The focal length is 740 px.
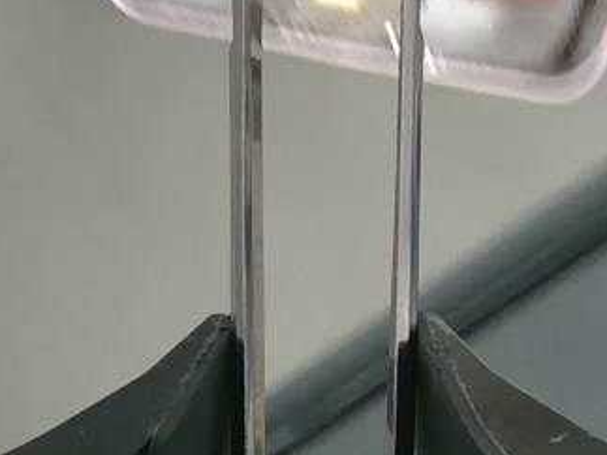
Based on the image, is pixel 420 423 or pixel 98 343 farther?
pixel 98 343

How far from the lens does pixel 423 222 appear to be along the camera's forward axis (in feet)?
1.108

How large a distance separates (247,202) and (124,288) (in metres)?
0.067

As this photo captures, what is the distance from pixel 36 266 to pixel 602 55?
0.788 feet

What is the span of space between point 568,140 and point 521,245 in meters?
0.055

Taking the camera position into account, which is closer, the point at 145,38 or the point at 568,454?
the point at 568,454

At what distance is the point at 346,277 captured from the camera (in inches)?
13.49

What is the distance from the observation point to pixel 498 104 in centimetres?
32.2

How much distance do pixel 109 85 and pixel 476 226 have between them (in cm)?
17.5

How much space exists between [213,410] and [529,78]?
0.677 feet

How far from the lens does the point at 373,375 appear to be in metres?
0.370

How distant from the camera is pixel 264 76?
0.299 m

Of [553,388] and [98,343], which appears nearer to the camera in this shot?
[98,343]

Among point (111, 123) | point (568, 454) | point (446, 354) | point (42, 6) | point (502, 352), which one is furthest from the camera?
point (502, 352)

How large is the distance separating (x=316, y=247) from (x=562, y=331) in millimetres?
142

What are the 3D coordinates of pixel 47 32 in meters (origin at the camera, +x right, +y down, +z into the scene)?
(-0.096, -0.073, 0.279)

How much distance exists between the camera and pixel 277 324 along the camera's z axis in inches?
13.61

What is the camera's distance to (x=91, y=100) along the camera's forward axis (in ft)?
0.955

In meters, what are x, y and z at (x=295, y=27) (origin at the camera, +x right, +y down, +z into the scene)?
(-0.003, -0.070, 0.257)

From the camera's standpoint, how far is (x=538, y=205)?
1.136ft

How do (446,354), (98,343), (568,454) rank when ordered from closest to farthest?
1. (568,454)
2. (446,354)
3. (98,343)

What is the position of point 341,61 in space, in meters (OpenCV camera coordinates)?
(0.013, -0.059, 0.261)

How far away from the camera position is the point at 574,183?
1.131 feet
